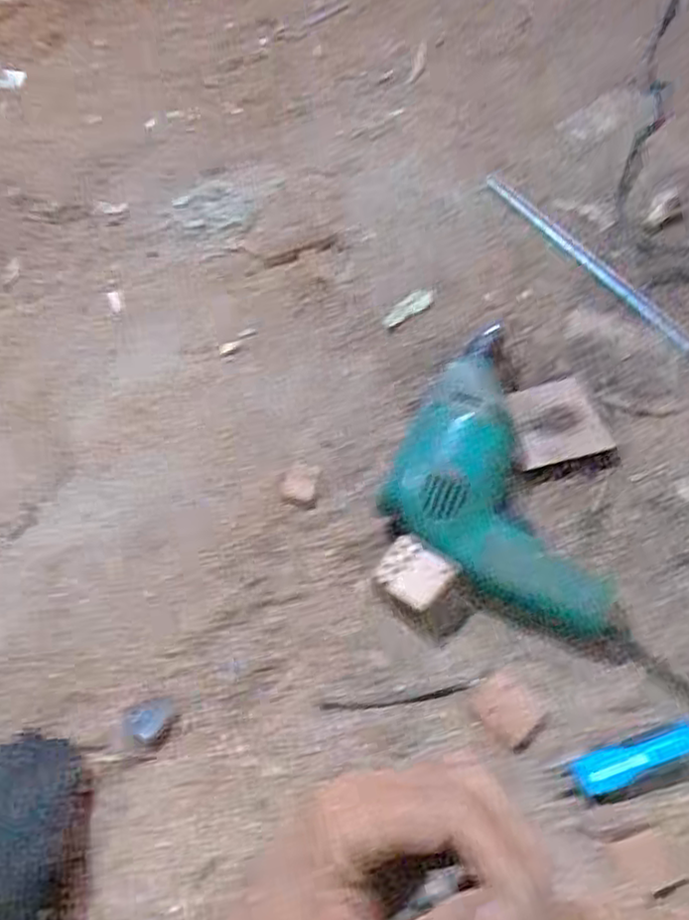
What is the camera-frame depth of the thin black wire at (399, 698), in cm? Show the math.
Opposite edges: (320, 710), (471, 687)
True size across the view ≈ 10.2 cm
Apparent size = √((471 − 320)² + (710 − 687)²) = 153 px
Focal length ≈ 700 px
Distance = focal length × true size / apparent size = 700 × 10.2 / 153 = 46.7 cm
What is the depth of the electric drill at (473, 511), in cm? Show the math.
Opposite edges: (472, 338), (599, 640)
True size across the view ≈ 25.0 cm
Apparent size = √((599 − 472)² + (640 − 338)²) = 328 px
Distance = focal length × true size / apparent size = 700 × 25.0 / 328 = 53.4 cm
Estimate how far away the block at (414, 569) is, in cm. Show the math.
Opposite edges: (384, 553), (442, 595)
True size across the view ≈ 5.1 cm
Apparent size = √((442 − 384)² + (595 − 553)²) = 72 px
Distance = focal length × true size / apparent size = 700 × 5.1 / 72 = 49.6 cm
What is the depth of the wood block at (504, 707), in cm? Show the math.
Opposite edges: (479, 683), (534, 738)
True size across the view ≈ 5.1 cm
Apparent size = √((534 − 479)² + (738 − 683)²) = 78 px
Distance = focal length × true size / apparent size = 700 × 5.1 / 78 = 45.8 cm
